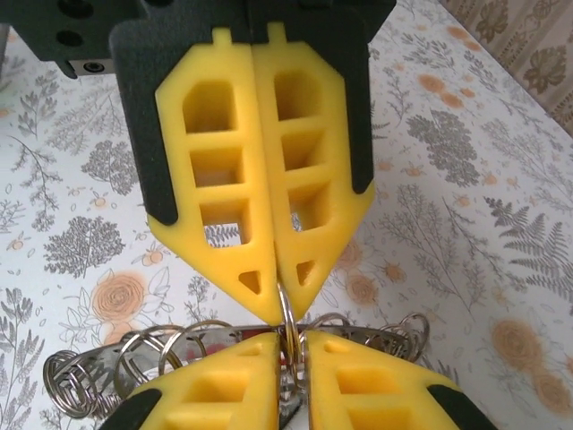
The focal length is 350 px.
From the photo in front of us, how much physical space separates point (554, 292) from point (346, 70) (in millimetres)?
375

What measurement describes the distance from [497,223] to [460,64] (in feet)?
1.003

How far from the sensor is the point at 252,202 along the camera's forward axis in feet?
0.250

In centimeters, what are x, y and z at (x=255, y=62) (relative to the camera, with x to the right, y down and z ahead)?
(-0.7, -3.1, 7.2)

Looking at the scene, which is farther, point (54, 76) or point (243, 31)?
point (54, 76)

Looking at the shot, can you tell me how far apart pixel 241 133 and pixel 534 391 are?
1.109ft

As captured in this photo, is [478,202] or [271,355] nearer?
[271,355]

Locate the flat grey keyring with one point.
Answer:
[387, 333]

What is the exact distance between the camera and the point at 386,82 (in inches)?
19.37

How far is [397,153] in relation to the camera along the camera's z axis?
1.363 feet

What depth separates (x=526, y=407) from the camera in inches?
10.84

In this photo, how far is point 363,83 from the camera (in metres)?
0.079

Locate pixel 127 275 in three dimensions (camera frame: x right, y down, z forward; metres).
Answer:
(-0.135, 0.051, 0.290)

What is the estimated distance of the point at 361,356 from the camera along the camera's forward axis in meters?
0.074

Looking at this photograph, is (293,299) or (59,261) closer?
(293,299)

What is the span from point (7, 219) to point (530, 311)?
1.576 ft

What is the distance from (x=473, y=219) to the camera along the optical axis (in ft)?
1.231

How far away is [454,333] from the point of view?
30.1cm
